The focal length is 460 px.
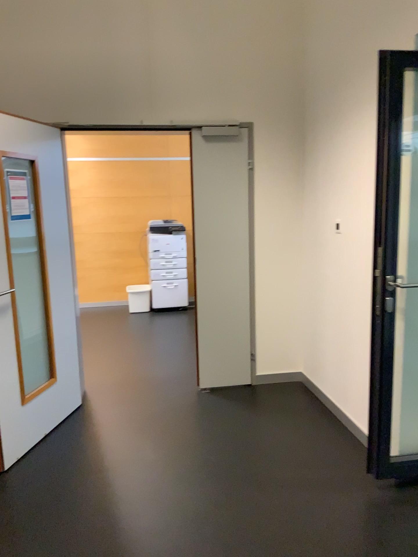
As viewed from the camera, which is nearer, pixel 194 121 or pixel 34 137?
pixel 34 137

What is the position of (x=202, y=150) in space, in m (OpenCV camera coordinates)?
(-0.04, -0.89, 3.38)

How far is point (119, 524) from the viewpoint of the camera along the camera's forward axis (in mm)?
2121

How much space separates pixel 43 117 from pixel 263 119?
1.57 metres

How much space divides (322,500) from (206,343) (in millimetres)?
1569

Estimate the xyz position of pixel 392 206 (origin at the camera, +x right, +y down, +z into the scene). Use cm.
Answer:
(81, -29, 203)

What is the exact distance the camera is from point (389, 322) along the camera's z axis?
6.98 ft

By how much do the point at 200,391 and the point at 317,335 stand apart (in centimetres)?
100

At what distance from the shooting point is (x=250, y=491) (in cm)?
232

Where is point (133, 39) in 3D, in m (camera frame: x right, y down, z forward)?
(-0.52, -1.62, 3.21)

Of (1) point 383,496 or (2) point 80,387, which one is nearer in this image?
(1) point 383,496

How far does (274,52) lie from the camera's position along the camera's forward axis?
3.37 m

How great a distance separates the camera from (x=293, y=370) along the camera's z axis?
379 cm

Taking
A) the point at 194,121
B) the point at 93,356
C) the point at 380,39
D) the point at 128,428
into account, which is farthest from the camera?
the point at 93,356

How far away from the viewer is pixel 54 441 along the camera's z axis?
287 cm

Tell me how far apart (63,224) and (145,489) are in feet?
5.75

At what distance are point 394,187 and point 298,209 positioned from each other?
1594mm

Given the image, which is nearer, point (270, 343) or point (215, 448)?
point (215, 448)

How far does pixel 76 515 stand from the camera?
2193 mm

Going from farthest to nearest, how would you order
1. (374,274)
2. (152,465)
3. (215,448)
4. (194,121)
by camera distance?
(194,121) > (215,448) > (152,465) > (374,274)

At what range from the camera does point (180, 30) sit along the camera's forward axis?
325cm

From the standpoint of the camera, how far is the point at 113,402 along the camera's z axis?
3.42 m

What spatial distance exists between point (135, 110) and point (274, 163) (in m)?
1.09
